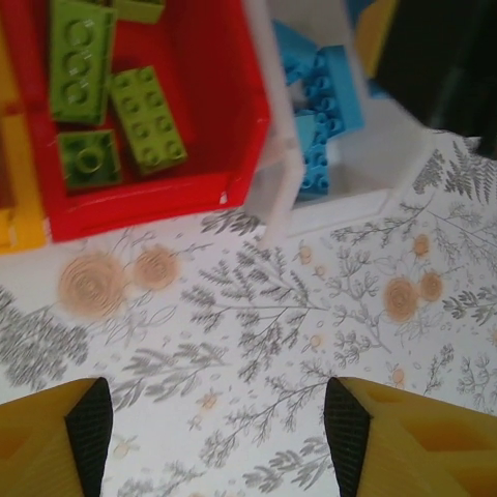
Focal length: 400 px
Sliding the light blue lego @ 297,49 straight sideways in the image until it meets the lime green brick @ 88,152, which direction would it travel: right or left? left
Taking image rows numbered from the bottom, is the row of the light blue lego @ 297,49 minus the row of the lime green brick @ 88,152 positive or negative? positive
If things can only be pushed rightward in the camera's view, which of the lime green lego @ 81,40 or the light blue lego @ 297,49 should be pushed to widen the gap between them? the light blue lego
If the photo were read like a map with north at the top, which of the light blue lego @ 297,49 or the lime green brick @ 88,152 would be further south? the lime green brick
After exchanging the two side halves of this picture, would the right half contain the part of the white bin @ 376,161? no
